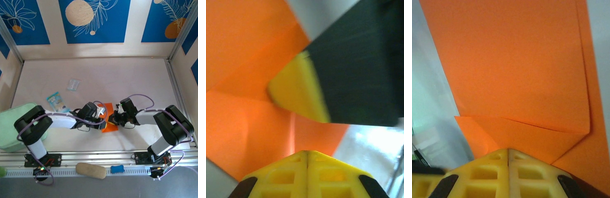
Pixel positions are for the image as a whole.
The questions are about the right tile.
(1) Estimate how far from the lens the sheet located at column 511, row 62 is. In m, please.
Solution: It's about 0.069 metres away.
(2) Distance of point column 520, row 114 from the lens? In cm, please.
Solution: Depth: 7.6 centimetres.
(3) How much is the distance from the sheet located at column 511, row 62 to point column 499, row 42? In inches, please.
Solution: Close to 0.4 inches.
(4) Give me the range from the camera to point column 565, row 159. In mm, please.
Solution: The depth is 66 millimetres.
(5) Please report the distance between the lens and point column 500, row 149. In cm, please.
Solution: Roughly 9.0 centimetres.
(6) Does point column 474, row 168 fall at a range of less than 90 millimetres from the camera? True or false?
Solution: true
